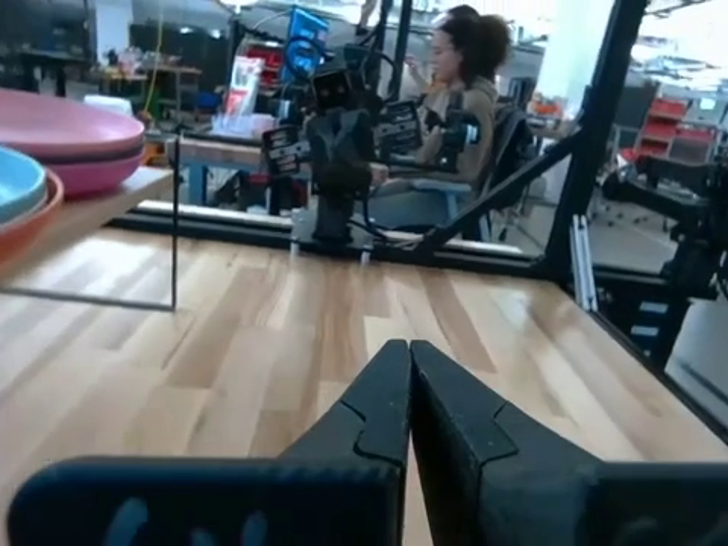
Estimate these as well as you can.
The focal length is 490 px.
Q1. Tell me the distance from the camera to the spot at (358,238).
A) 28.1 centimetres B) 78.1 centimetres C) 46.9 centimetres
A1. B)

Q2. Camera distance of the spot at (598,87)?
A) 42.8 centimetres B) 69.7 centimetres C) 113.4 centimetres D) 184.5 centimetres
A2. B)

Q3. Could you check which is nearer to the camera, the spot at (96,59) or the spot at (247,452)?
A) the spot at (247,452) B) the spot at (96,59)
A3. A)

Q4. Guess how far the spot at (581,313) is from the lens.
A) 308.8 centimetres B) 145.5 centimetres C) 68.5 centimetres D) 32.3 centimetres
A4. C)

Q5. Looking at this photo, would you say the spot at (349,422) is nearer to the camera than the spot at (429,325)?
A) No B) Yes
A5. B)

